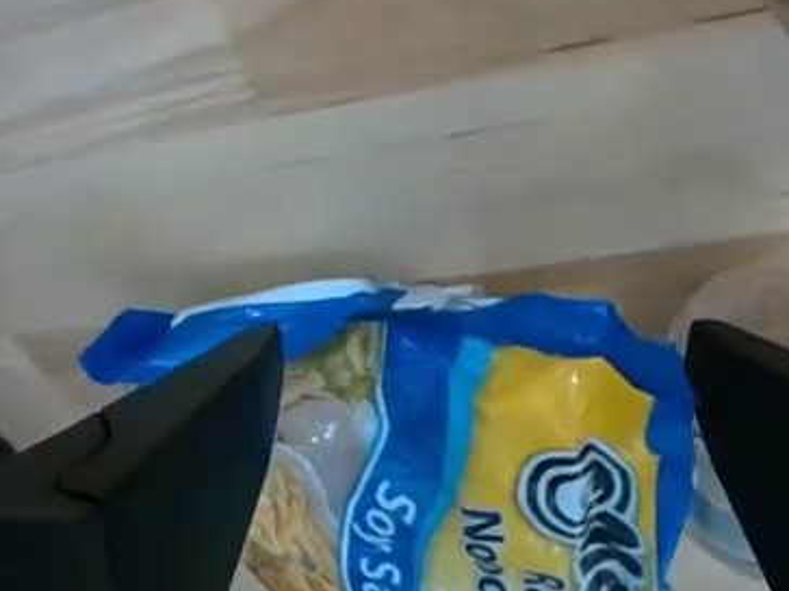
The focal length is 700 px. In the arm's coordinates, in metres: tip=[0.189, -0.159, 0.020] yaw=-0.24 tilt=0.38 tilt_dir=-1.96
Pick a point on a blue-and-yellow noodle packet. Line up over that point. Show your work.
Blue-and-yellow noodle packet: at (460, 462)
Spot straight below the gripper: (486, 221)
Offset right in the image: about -0.003 m
Offset up in the image: about -0.024 m
Image right, in the arm's axes = (cos(yaw), sin(yaw)) = (cos(-0.24), sin(-0.24)) = (0.971, -0.238)
Image up, in the arm's axes = (-sin(yaw), cos(yaw)) = (0.238, 0.971)
Move = offset right * image right + offset up * image up = -0.003 * (0.971, -0.238) + (-0.024) * (0.238, 0.971) = (-0.009, -0.023) m
New position = tip + move = (0.189, -0.159) + (-0.009, -0.023) = (0.180, -0.182) m
Distance to move = sqrt((-0.009)^2 + (-0.023)^2) = 0.025 m
Lined up before moving (within 0.02 m)? 0.025 >= 0.02, so no
